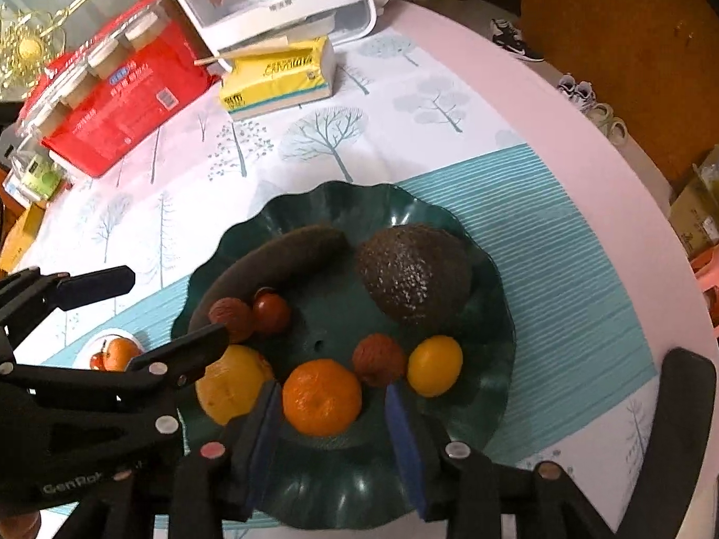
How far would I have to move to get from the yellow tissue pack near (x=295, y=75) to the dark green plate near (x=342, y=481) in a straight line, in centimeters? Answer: Around 37.8 cm.
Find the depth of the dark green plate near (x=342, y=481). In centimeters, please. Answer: 17.5 cm.
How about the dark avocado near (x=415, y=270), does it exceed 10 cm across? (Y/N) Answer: N
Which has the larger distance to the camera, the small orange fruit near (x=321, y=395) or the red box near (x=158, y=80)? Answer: The red box is further.
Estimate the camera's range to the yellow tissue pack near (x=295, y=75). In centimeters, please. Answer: 28.5 cm from the camera.
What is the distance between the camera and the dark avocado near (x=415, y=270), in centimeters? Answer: I'd say 16.3 cm.
